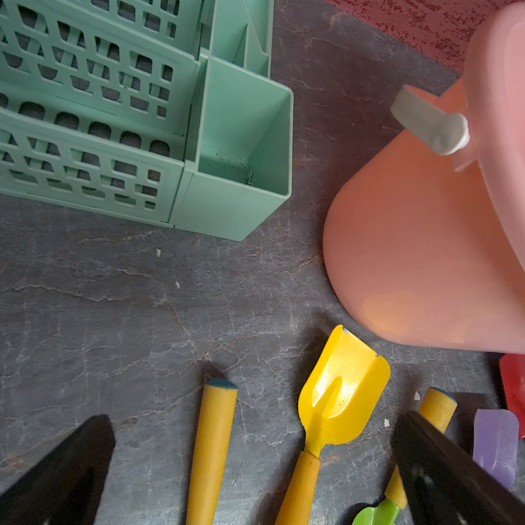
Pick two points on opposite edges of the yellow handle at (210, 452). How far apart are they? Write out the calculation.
Physical size ≈ 2.3 cm
Edges: (194, 450), (226, 455)
Apparent size = √((226 - 194)² + (455 - 450)²) = 32 px
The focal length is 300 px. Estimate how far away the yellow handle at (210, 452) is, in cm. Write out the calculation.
Depth = focal length × physical size / apparent size = 300 × 2.3 / 32 = 21.6 cm
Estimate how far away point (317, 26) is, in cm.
38.4
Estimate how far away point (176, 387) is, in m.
0.223
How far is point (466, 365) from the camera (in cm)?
34.6
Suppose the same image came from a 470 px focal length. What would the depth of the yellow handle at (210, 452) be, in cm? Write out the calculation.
Depth = focal length × physical size / apparent size = 470 × 2.3 / 32 = 33.8 cm
